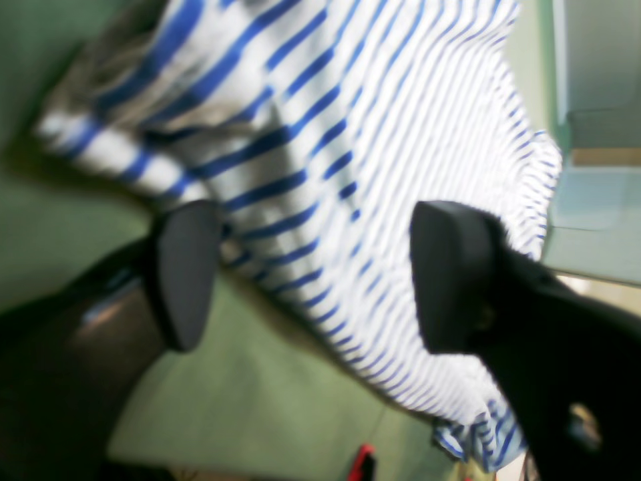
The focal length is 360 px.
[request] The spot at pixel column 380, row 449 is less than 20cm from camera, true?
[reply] No.
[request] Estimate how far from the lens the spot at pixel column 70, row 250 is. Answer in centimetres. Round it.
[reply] Around 14cm.
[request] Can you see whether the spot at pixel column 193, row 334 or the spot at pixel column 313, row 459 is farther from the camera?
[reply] The spot at pixel column 313, row 459.
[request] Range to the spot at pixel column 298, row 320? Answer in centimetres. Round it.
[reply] Around 23cm.
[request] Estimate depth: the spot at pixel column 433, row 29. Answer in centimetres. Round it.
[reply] Around 30cm.
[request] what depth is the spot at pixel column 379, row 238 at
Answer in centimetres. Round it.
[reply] Around 29cm.
